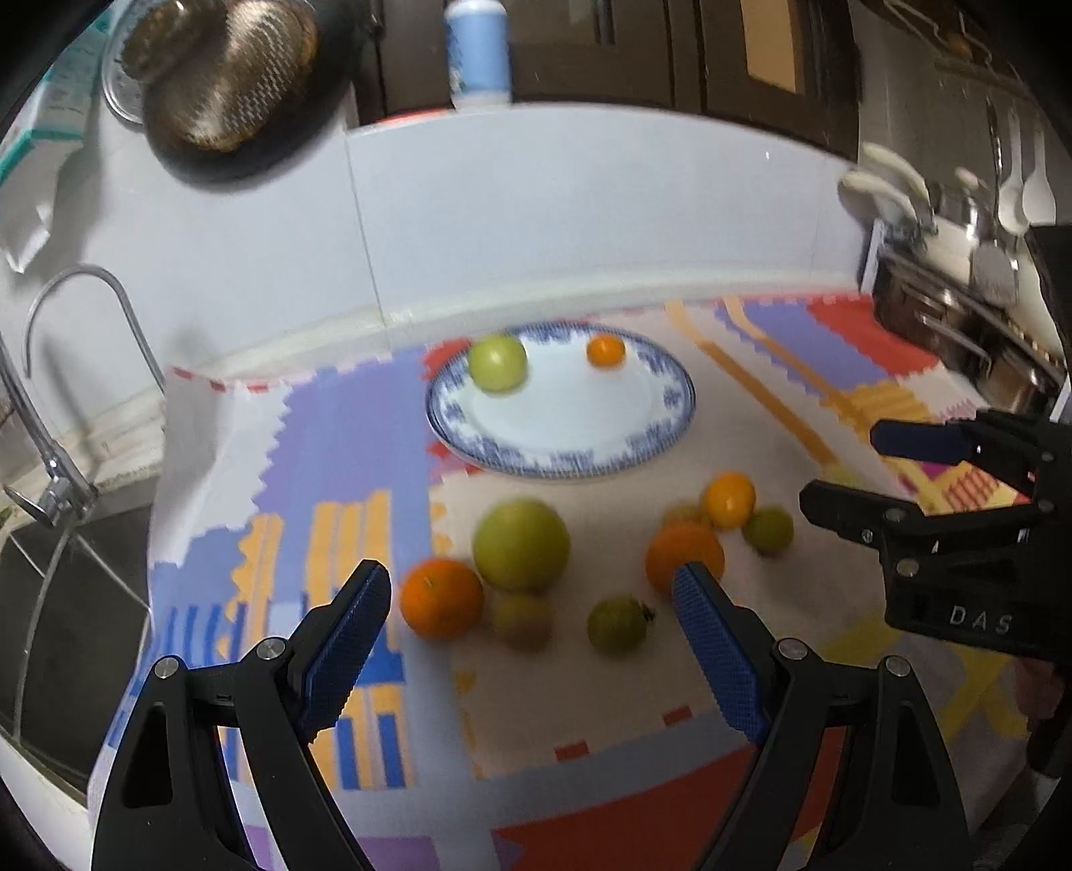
Prompt: What's the big green fruit near [519, 543]'s width?
Response: 47 mm

Prompt: Tell me: the small green fruit near [620, 621] or the blue-rimmed white plate, which is nearer the camera?
Response: The small green fruit

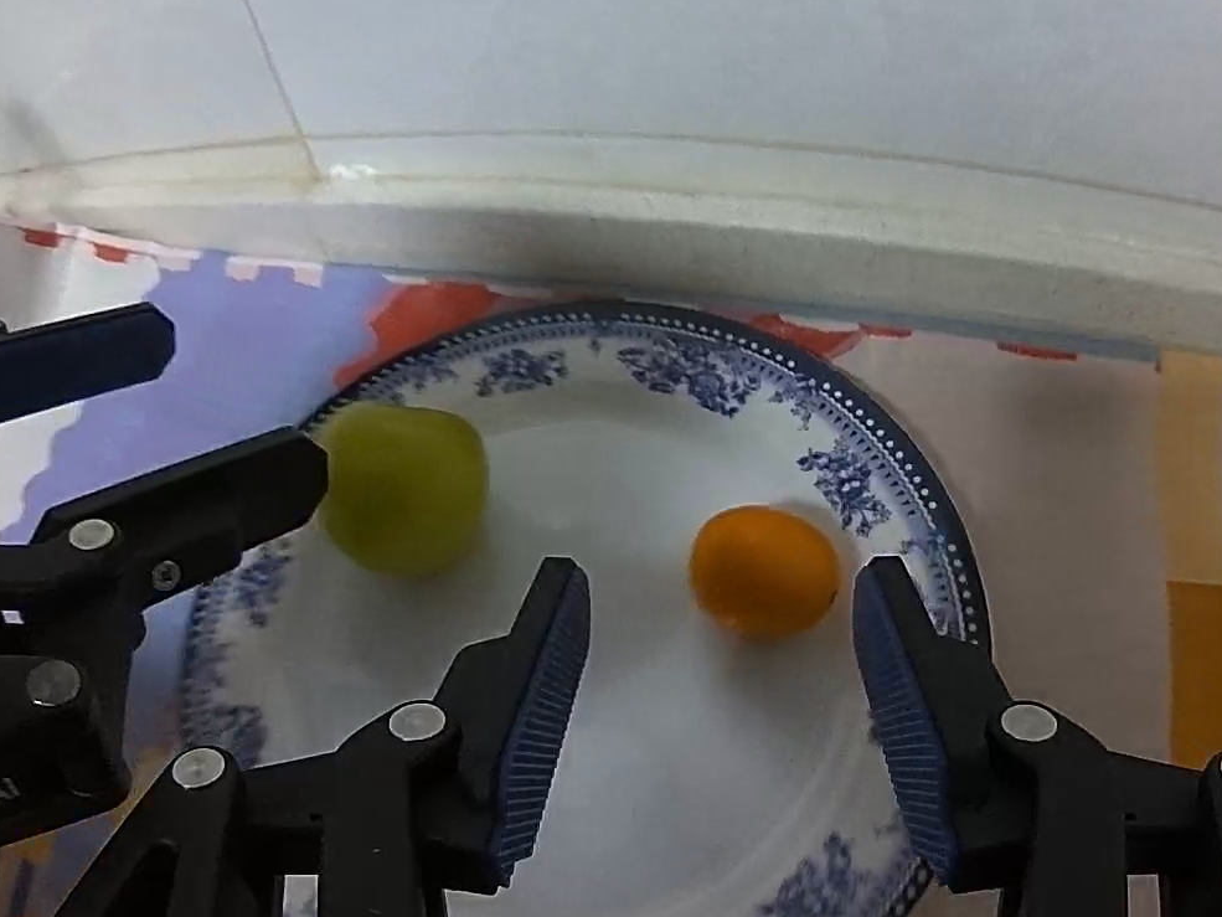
Prompt: What's the small orange near [761, 567]'s width?
Response: 35 mm

Prompt: Tell me: the green apple or the plate, which is nearer the camera?
Response: The plate

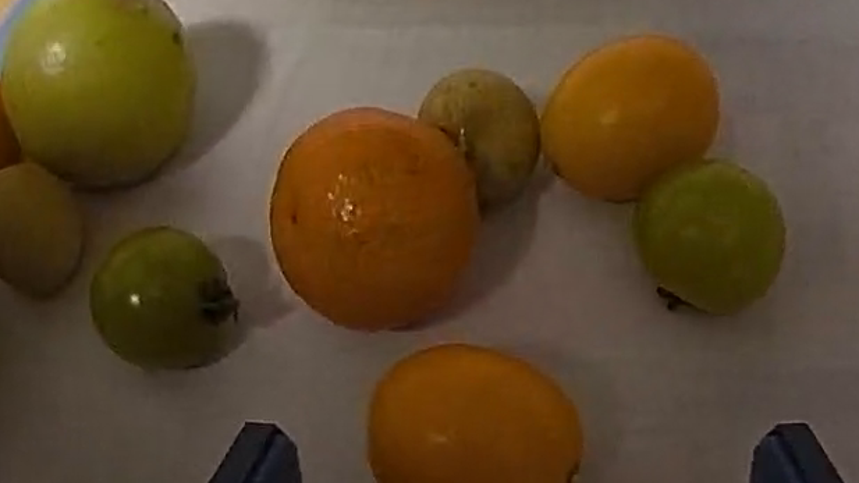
Prompt: What's the orange near [376, 217]'s width?
Response: 38 mm

